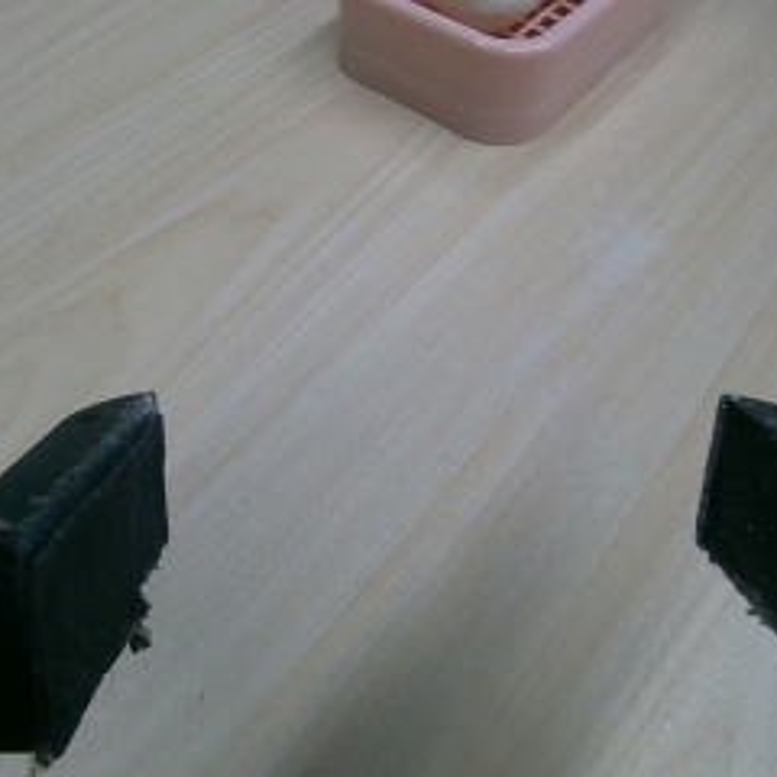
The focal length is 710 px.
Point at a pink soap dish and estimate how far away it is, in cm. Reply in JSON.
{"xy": [493, 82], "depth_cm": 22.5}
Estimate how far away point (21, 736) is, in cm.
6.8
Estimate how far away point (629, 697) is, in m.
0.154
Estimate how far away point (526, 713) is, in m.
0.152
